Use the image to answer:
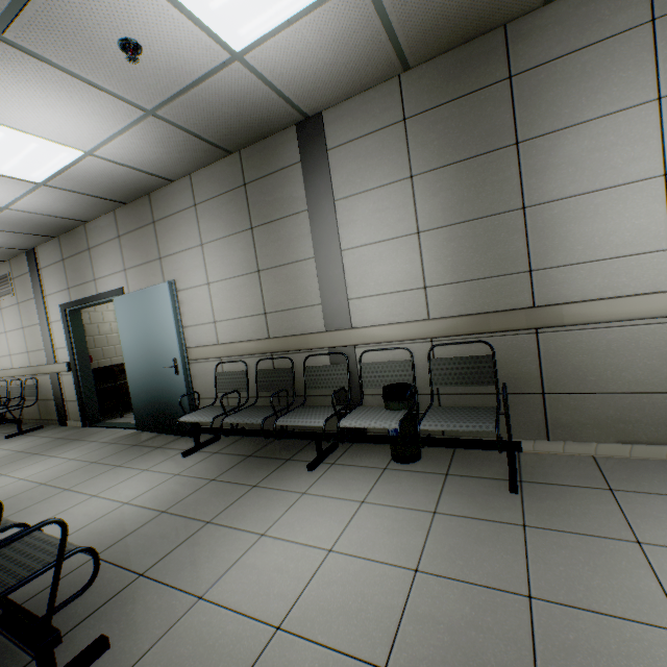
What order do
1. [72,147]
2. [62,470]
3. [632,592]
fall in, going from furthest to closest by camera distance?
[62,470] > [72,147] > [632,592]

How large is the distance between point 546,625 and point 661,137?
290cm

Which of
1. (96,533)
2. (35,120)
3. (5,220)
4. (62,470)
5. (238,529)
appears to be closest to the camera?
(238,529)

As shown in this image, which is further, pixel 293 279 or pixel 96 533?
pixel 293 279

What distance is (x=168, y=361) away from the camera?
4.39 meters

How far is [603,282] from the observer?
7.89 ft

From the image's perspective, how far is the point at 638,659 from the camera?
1.17 metres

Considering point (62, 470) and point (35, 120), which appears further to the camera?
point (62, 470)

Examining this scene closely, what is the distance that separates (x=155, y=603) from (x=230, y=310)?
114 inches

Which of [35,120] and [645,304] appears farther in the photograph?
[35,120]

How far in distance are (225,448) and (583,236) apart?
3.93 meters

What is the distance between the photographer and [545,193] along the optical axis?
98.5 inches

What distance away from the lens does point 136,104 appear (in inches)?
109

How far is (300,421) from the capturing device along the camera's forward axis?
2.95 metres

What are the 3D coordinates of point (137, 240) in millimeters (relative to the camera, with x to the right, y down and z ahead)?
(-2775, -1318, 4711)

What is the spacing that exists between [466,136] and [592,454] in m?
2.68

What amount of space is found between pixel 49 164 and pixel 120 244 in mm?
1538

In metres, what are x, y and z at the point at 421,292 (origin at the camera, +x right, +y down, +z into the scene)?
(0.79, -0.37, 3.00)

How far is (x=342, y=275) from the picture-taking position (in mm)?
3305

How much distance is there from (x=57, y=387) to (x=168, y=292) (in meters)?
3.93

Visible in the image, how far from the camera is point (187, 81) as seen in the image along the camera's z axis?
2586mm

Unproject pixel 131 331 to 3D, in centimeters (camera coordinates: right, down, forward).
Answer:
(-289, -2, 479)

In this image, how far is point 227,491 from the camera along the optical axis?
2.81 meters
